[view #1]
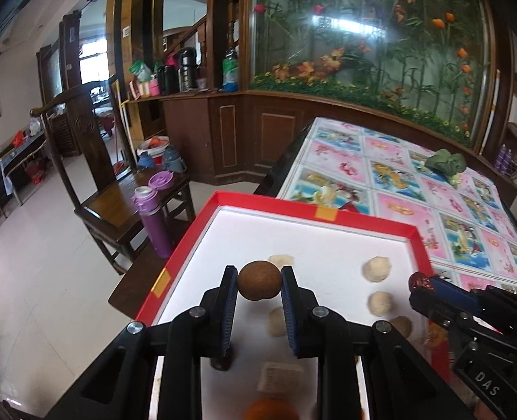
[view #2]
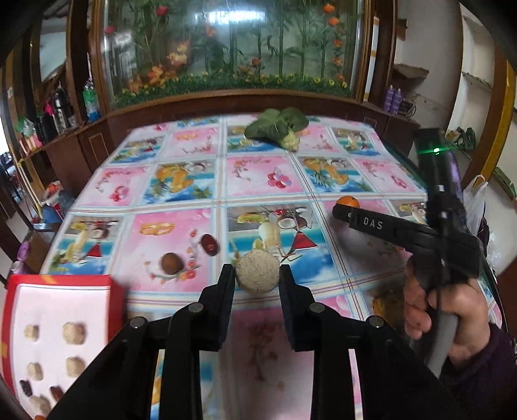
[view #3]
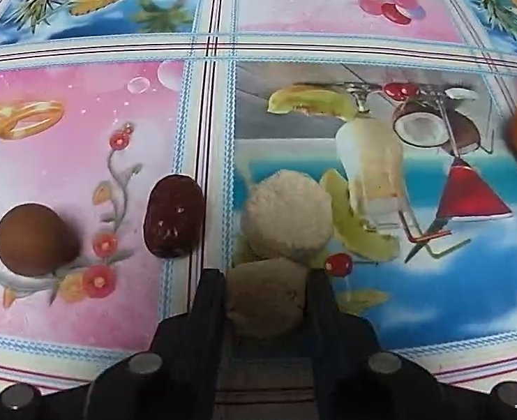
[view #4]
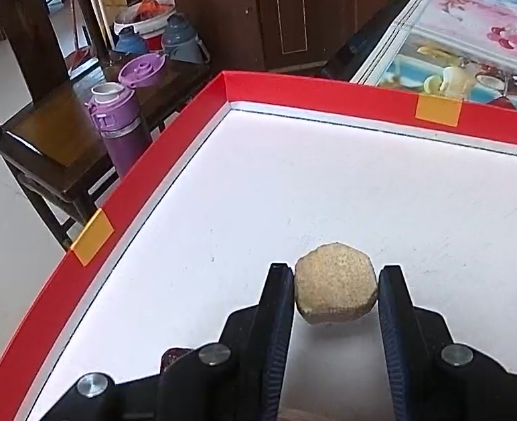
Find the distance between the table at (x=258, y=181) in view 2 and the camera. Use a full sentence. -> The z-distance from the camera to the table at (x=258, y=181) in view 2 is 328 millimeters.
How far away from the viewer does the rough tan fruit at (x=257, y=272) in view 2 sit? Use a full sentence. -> The camera is separated from the rough tan fruit at (x=257, y=272) in view 2 by 110 millimeters.
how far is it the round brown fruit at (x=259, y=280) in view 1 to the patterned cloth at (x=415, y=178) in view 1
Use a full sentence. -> The vector from the round brown fruit at (x=259, y=280) in view 1 to the patterned cloth at (x=415, y=178) in view 1 has a length of 489 millimeters.
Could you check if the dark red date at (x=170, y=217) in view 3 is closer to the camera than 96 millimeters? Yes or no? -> No
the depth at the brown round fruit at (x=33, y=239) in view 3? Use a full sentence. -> The distance between the lens and the brown round fruit at (x=33, y=239) in view 3 is 117 millimeters.
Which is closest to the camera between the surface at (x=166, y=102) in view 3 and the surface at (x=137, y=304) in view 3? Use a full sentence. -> Measured from the camera, the closer of the surface at (x=166, y=102) in view 3 and the surface at (x=137, y=304) in view 3 is the surface at (x=137, y=304) in view 3.
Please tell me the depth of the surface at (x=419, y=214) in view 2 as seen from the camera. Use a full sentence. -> The surface at (x=419, y=214) in view 2 sits 289 millimeters from the camera.
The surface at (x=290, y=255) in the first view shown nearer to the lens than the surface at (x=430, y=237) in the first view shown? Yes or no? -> Yes
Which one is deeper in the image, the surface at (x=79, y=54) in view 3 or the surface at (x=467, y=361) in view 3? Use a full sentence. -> Between the surface at (x=467, y=361) in view 3 and the surface at (x=79, y=54) in view 3, the more distant from the lens is the surface at (x=79, y=54) in view 3.
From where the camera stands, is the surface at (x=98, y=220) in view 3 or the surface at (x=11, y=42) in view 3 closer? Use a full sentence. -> Of the surface at (x=98, y=220) in view 3 and the surface at (x=11, y=42) in view 3, the one in front from the camera's view is the surface at (x=98, y=220) in view 3.
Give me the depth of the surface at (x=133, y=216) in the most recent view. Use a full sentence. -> The surface at (x=133, y=216) in the most recent view sits 201 millimeters from the camera.
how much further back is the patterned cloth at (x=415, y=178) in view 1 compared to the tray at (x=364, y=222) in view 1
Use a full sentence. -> Relative to the tray at (x=364, y=222) in view 1, the patterned cloth at (x=415, y=178) in view 1 is further back by 169 millimeters.
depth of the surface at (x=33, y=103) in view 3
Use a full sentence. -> The scene depth at the surface at (x=33, y=103) in view 3 is 169 millimeters.
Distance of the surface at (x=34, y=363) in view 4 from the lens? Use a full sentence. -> The surface at (x=34, y=363) in view 4 is at a depth of 151 millimeters.
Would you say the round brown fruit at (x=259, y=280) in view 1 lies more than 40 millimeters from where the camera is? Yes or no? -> Yes
